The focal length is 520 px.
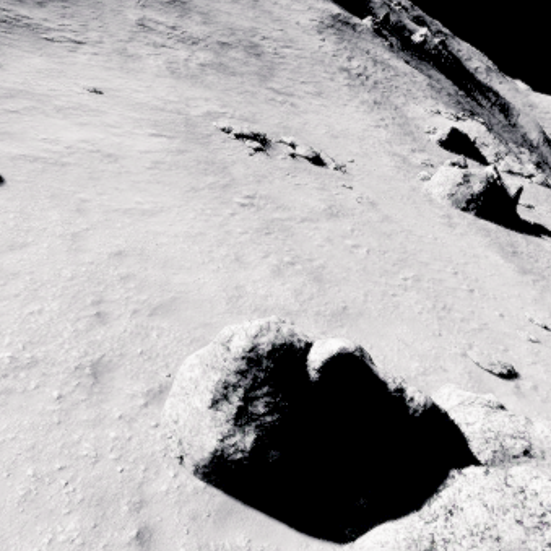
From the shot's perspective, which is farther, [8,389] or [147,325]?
[147,325]

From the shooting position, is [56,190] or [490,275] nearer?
[56,190]

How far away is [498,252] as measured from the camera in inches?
905

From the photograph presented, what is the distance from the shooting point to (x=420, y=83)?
2946 inches

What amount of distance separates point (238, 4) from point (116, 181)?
52.4 meters

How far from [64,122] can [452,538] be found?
16756 mm

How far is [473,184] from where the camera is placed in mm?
28226

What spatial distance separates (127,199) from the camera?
47.6 feet

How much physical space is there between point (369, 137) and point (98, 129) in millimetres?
26025

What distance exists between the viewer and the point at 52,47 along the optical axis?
2502 centimetres

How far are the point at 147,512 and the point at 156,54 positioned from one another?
107 ft

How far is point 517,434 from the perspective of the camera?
806 cm

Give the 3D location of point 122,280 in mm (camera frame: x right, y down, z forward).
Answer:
(-3301, 50, 11092)

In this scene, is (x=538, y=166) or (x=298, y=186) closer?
(x=298, y=186)

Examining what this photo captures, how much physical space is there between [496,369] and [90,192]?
36.9 feet

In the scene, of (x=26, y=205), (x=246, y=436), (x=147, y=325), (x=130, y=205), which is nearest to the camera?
(x=246, y=436)

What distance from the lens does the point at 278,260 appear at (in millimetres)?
14484

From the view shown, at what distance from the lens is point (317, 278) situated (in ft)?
47.0

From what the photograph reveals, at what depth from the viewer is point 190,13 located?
157 feet

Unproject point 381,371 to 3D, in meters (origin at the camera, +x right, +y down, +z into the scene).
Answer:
(1.43, 1.25, 7.67)

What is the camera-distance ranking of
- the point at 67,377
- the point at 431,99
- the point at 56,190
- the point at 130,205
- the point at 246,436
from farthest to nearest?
the point at 431,99 → the point at 130,205 → the point at 56,190 → the point at 67,377 → the point at 246,436

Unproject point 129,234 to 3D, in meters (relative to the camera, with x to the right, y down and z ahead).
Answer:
(-3.70, -1.07, 12.83)

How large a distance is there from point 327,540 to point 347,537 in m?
0.27
